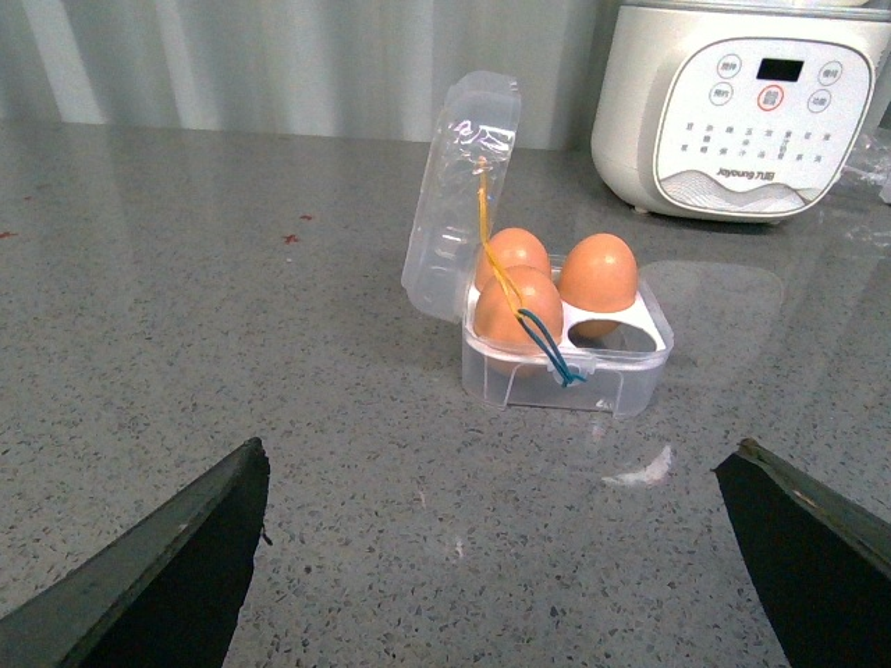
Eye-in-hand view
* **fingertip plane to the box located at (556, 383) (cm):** 13.5
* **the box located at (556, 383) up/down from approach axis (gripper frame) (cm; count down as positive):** +7.5
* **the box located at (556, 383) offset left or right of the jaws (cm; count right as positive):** +4.3
